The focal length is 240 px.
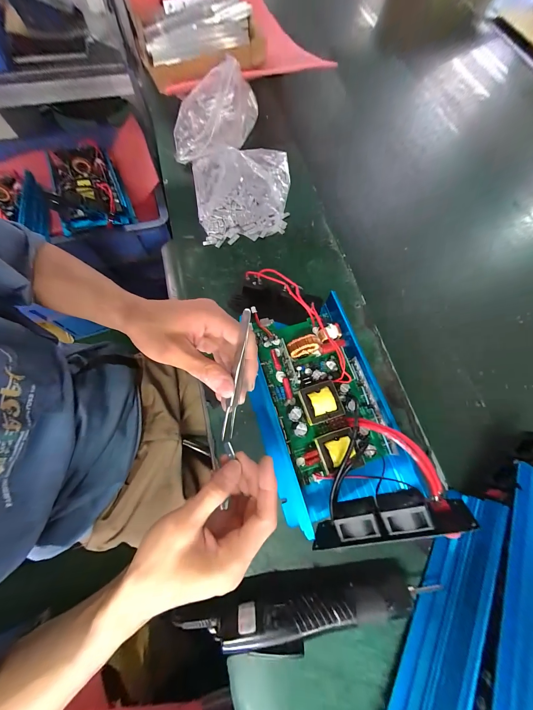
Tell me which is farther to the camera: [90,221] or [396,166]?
[90,221]

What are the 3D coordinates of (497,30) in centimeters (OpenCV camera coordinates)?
(76.8, -107.9, 80.5)

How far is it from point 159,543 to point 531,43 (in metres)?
1.64

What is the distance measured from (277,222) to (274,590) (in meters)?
0.53

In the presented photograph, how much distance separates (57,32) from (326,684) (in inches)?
50.05

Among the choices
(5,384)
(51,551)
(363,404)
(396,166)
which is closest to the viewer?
(5,384)

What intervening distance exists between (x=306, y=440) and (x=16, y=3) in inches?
42.72

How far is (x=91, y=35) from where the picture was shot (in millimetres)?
574

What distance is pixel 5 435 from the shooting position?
0.24 m

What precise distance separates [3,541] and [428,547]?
458 millimetres

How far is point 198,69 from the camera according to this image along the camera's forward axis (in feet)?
1.45

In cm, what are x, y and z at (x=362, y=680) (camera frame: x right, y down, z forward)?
(9.9, 33.5, 24.9)

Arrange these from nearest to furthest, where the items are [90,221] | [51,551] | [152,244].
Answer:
[51,551] → [90,221] → [152,244]

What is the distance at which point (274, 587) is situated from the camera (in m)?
0.26

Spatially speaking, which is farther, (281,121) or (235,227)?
(281,121)

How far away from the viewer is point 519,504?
24.9 centimetres

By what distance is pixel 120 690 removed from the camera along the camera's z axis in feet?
2.05

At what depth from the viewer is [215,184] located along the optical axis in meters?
0.44

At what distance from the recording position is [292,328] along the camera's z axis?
0.36m

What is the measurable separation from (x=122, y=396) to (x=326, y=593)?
0.39 meters

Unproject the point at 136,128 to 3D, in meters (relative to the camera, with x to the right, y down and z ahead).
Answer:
(-0.378, -0.656, 0.702)

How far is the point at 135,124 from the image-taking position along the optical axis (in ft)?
2.26

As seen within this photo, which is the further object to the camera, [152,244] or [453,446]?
[152,244]
